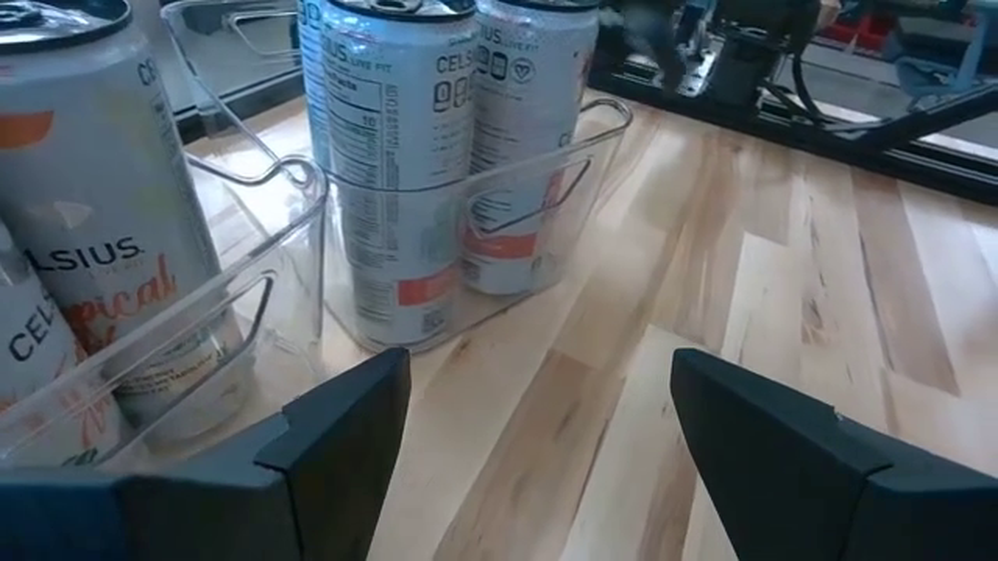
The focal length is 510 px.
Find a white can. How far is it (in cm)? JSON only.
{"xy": [399, 44], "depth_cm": 15.6}
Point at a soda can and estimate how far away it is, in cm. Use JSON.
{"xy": [64, 433], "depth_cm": 14.9}
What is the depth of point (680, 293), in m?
0.329
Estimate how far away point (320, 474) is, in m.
0.066
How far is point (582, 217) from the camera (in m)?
0.377
